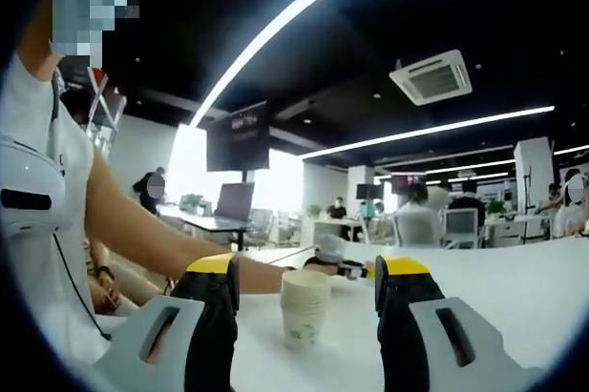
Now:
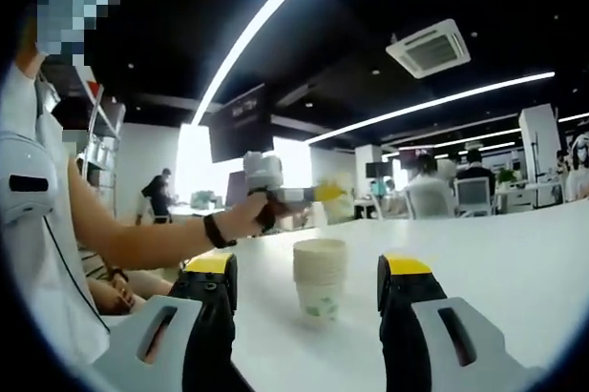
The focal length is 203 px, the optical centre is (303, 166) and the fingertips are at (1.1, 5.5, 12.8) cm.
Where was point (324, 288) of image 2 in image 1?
[307, 317]
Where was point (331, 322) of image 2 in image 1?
[311, 345]
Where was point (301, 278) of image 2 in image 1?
[287, 306]
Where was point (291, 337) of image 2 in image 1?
[275, 355]
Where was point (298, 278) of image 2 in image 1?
[284, 304]
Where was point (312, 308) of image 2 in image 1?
[295, 332]
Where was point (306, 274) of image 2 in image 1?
[292, 303]
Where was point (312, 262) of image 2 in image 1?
[298, 294]
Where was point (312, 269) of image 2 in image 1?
[297, 300]
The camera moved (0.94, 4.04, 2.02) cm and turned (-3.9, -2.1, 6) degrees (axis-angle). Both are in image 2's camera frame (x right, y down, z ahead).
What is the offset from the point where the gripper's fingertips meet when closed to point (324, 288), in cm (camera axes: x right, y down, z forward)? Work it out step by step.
In image 1: (307, 317)
Lens distortion: too large to triangulate
Estimated depth: about 21.7 cm
Right of the camera: about 2.6 cm
Down from the camera: about 15.2 cm
From the fingertips = (right, down, depth) - fingertips = (2.6, 15.2, 21.7) - (1.1, 5.5, 12.8) = (1.5, 9.7, 8.9) cm
Between the fingers? no
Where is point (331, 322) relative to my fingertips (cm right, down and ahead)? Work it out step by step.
In image 1: (311, 345)
Lens distortion: too large to triangulate
Estimated depth: about 22.4 cm
Right of the camera: about 4.0 cm
Down from the camera: about 22.6 cm
From the fingertips = (right, down, depth) - fingertips = (4.0, 22.6, 22.4) - (1.1, 5.5, 12.8) = (2.9, 17.1, 9.6) cm
Between the fingers? no
